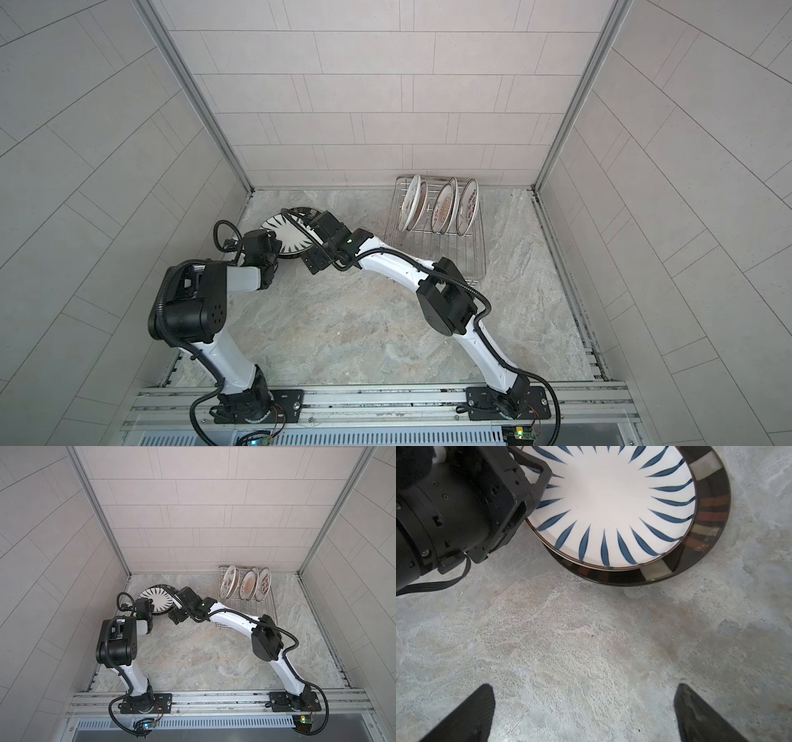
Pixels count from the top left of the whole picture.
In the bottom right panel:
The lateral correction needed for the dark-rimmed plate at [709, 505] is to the right.
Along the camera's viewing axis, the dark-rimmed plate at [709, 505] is 22 cm out.
